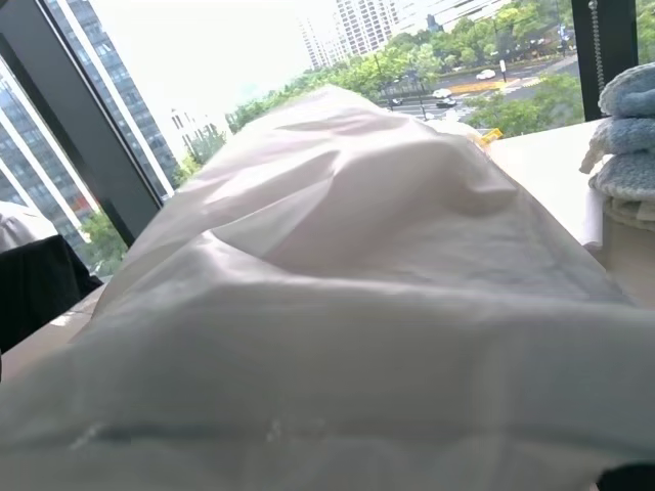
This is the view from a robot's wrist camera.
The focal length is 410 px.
Taking depth into account, what's the distance between pixel (631, 451) and pixel (55, 469)?
=> approx 101 mm
Between pixel (400, 279) and pixel (612, 36), which is nearer the lens?
=> Pixel (400, 279).
From this vantage point, how far off is pixel (244, 298)?
=> The depth is 100 mm.
What's the depth of pixel (601, 365) in this frame?
=> It's roughly 83 mm from the lens.
Give me the depth of pixel (631, 451).
=> Around 75 mm.
Along the viewing direction, how far away is pixel (514, 309)?
=> Pixel (514, 309) sits about 95 mm away.
Give the 3D distance separating pixel (514, 309) and pixel (400, 279).
=> Best guess: 36 mm.
